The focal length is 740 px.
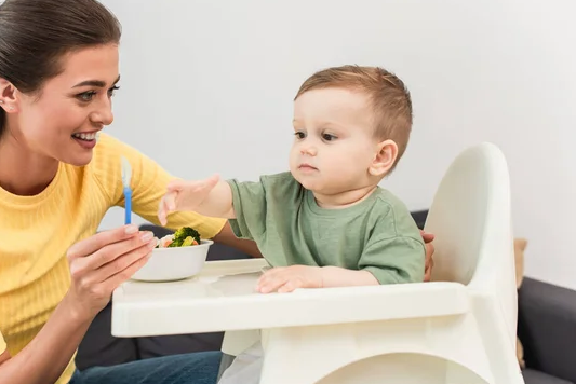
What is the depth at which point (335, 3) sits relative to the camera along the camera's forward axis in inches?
92.1

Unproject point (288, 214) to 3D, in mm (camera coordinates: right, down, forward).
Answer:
(0, 32, 1065)

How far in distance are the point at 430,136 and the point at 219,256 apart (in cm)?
85

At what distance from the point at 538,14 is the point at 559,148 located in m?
0.43

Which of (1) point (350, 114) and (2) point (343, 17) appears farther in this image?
(2) point (343, 17)

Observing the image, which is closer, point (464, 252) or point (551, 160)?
point (464, 252)

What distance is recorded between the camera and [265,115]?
232 cm

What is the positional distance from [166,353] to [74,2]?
1139 millimetres

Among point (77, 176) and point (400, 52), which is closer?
point (77, 176)

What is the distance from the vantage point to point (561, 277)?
7.80 feet

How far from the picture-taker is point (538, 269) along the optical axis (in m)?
2.43

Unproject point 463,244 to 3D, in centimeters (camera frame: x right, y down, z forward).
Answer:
(25, 7, 105)

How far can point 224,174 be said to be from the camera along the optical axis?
7.55ft

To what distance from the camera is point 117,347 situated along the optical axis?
6.57 ft

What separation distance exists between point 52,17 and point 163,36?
1.07 metres

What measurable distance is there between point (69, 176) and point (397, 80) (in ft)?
2.05

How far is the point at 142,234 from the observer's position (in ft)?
3.17

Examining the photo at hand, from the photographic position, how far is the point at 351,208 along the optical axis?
1.01 meters

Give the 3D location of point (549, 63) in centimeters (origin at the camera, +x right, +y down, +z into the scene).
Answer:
(82, -41, 234)

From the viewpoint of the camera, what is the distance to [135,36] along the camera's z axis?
2.19 metres

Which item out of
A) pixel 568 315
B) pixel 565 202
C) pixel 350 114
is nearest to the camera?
pixel 350 114

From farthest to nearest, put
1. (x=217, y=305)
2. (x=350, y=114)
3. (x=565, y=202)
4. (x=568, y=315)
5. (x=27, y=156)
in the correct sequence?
(x=565, y=202)
(x=568, y=315)
(x=27, y=156)
(x=350, y=114)
(x=217, y=305)
